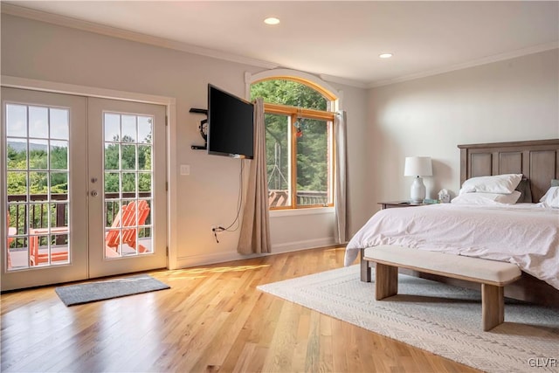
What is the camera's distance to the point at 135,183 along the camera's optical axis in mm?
4258

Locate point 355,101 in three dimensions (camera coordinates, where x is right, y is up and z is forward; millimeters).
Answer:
(1231, 1364, 6355)

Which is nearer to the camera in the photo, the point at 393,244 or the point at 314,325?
the point at 314,325

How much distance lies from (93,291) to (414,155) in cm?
459

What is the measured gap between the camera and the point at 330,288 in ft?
11.9

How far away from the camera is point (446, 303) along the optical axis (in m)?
3.17

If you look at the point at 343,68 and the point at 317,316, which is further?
the point at 343,68

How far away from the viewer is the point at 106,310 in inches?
120

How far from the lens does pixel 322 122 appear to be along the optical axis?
239 inches

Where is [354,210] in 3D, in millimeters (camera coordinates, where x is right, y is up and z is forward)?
(1200, -393, 6340)

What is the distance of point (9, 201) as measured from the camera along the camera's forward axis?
11.7 ft

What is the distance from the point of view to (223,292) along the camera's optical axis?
11.7 feet

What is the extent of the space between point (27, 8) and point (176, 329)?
3098mm

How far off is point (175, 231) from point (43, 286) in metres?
1.34

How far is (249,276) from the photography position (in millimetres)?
4133

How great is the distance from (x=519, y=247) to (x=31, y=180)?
162 inches

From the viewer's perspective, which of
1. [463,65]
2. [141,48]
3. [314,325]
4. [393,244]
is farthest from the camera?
[463,65]

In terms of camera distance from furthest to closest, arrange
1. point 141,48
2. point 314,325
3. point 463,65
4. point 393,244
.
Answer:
point 463,65 > point 141,48 > point 393,244 > point 314,325

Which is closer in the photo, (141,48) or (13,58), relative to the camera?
(13,58)

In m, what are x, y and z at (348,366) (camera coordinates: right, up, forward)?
(0.38, -0.99, 2.16)

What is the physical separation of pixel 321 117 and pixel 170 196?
2689 millimetres

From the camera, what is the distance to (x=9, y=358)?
2.23 meters

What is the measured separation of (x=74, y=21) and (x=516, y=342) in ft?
14.6
